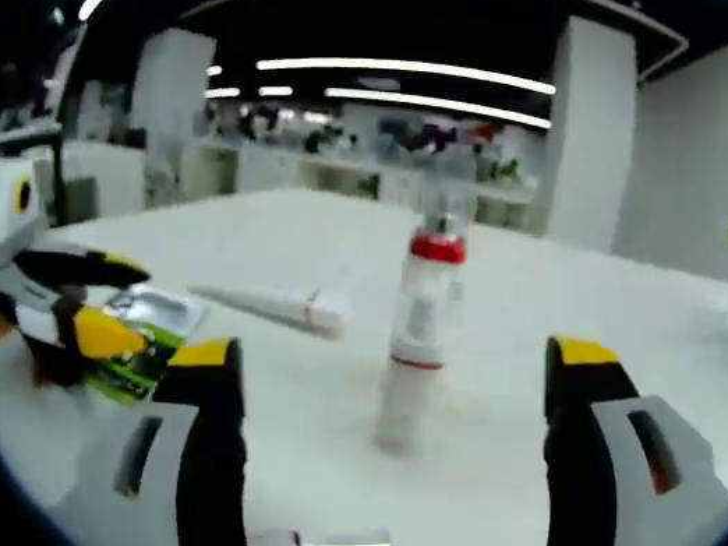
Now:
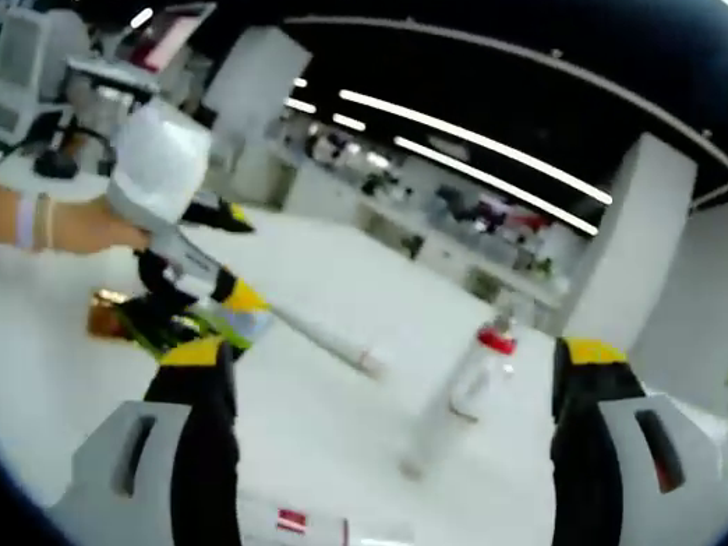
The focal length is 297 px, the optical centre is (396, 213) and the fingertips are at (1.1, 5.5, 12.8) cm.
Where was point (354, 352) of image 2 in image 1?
[298, 311]
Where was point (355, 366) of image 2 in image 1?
[306, 328]
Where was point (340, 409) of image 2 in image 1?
[292, 385]
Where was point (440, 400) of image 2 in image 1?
[390, 349]
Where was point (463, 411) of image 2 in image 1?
[409, 355]
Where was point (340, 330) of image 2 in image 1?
[278, 291]
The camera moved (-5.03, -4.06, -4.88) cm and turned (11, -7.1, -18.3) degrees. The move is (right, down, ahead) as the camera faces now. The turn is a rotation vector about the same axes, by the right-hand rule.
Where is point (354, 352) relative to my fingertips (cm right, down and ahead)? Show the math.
Same point in image 1: (298, 311)
Lens distortion: too large to triangulate
Depth ≈ 30.8 cm
Right of the camera ≈ -4.7 cm
Down from the camera ≈ 15.8 cm
Offset = (right, down, depth) − fingertips = (-4.7, 15.8, 30.8) − (1.1, 5.5, 12.8) = (-5.8, 10.3, 18.0) cm
Between the fingers? no
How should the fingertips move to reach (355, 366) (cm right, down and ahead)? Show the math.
Same point in image 1: (306, 328)
Lens distortion: too large to triangulate
Depth ≈ 30.5 cm
Right of the camera ≈ -4.7 cm
Down from the camera ≈ 17.4 cm
Offset = (right, down, depth) − fingertips = (-4.7, 17.4, 30.5) − (1.1, 5.5, 12.8) = (-5.8, 11.9, 17.7) cm
Between the fingers? no
